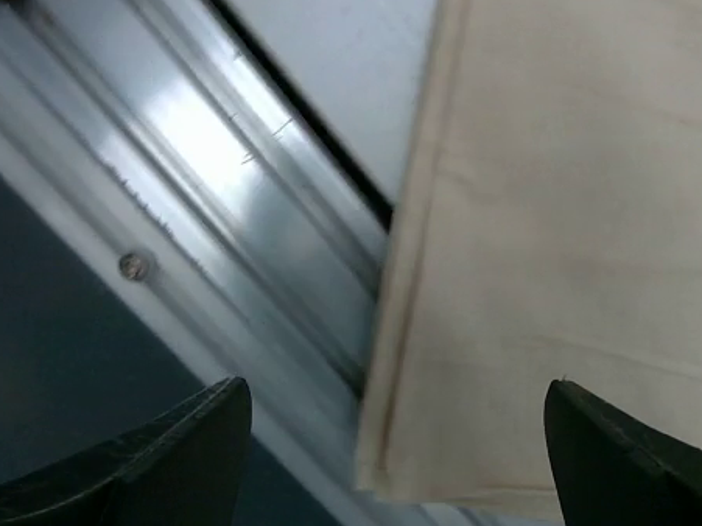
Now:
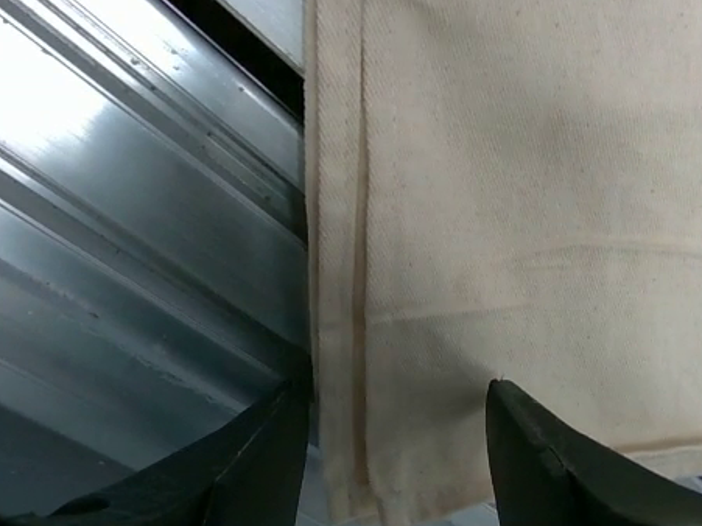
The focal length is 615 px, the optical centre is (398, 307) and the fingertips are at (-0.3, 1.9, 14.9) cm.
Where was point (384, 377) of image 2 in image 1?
[410, 396]
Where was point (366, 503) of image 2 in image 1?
[380, 481]
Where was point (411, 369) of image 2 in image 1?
[426, 393]
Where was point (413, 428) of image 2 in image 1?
[417, 433]
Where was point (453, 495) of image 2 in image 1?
[438, 491]
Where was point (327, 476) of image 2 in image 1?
[357, 456]
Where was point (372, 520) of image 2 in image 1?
[381, 493]
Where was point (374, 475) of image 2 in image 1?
[389, 462]
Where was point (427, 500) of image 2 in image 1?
[422, 487]
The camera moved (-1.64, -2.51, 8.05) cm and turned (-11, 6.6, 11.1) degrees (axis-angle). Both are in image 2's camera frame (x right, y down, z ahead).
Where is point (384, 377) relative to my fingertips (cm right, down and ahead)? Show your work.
In image 1: (410, 396)
Lens distortion: small
Without the rotation = (410, 396) rotated by (11, -6.6, -11.1) degrees = (345, 281)
Parallax in y = 281 - 377 = -96 px
Pixels from centre = 281 - 307 = -26 px
Depth = (focal length * move down - pixels from centre * move ahead) / parallax = (615 * (-2.51) - (-26) * 8.05) / (-96) = (-1543.65 - (-209.3)) / (-96) = -1334.35 / (-96) = 13.9 cm
Right of the camera = (x - centre x) * depth / focal length = (384 - 398) * 13.9 / 615 = -0.3 cm
Down from the camera = (y - centre y) * depth / focal length = (377 - 307) * 13.9 / 615 = 1.6 cm
From the fingertips = (right, down, depth) - fingertips = (-0.3, 1.6, 13.9) - (-0.3, 1.9, 14.9) = (0.0, -0.3, -1.0) cm
Would the fingertips close on that exact spot? yes
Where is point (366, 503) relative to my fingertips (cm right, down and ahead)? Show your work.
In image 1: (380, 481)
Lens distortion: small
Without the rotation = (380, 481) rotated by (11, -6.6, -11.1) degrees = (332, 367)
Parallax in y = 367 - 503 = -136 px
Pixels from centre = 367 - 307 = 60 px
Depth = (focal length * move down - pixels from centre * move ahead) / parallax = (615 * (-2.51) - 60 * 8.05) / (-136) = (-1543.65 - 483) / (-136) = -2026.65 / (-136) = 14.9 cm
Right of the camera = (x - centre x) * depth / focal length = (366 - 398) * 14.9 / 615 = -0.8 cm
Down from the camera = (y - centre y) * depth / focal length = (503 - 307) * 14.9 / 615 = 4.7 cm
From the fingertips = (right, down, depth) - fingertips = (-0.8, 4.7, 14.9) - (-0.3, 1.9, 14.9) = (-0.5, 2.8, 0.0) cm
Would the fingertips close on that exact spot? no
